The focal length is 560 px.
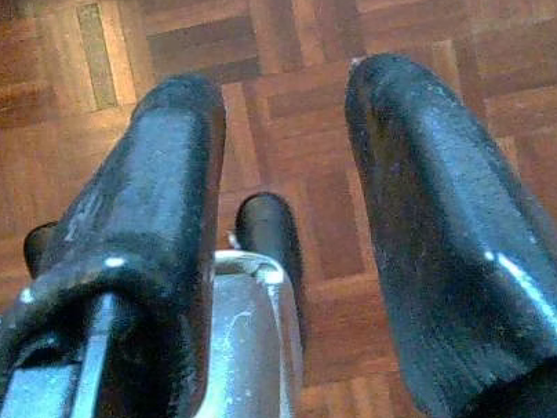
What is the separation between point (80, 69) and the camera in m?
0.667

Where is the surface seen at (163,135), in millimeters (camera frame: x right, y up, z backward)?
(-14, 9, -67)

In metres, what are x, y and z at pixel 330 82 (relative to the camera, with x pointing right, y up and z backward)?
(0.062, 0.157, -0.670)

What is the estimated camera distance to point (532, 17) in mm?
661

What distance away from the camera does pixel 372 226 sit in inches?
3.45

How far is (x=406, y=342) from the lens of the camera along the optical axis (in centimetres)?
7.4

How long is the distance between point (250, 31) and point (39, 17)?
261 mm

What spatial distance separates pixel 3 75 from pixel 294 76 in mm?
361

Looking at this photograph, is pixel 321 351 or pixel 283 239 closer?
pixel 283 239

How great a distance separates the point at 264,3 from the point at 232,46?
0.213 ft

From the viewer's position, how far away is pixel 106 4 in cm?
65.6

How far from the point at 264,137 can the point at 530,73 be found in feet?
1.116

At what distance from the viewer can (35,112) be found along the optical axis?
674mm

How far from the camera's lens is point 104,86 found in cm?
67.0

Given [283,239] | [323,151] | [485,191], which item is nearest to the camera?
[485,191]

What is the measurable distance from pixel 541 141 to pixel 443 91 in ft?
2.243

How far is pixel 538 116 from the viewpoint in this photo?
67.9 cm

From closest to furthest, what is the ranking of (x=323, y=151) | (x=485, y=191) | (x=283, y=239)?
(x=485, y=191)
(x=283, y=239)
(x=323, y=151)

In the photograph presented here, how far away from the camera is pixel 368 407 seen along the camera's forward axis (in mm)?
717

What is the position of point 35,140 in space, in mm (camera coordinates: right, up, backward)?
(-305, 86, -679)

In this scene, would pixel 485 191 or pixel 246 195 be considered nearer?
pixel 485 191

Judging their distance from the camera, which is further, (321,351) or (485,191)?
(321,351)

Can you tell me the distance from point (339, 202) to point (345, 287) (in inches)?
4.23
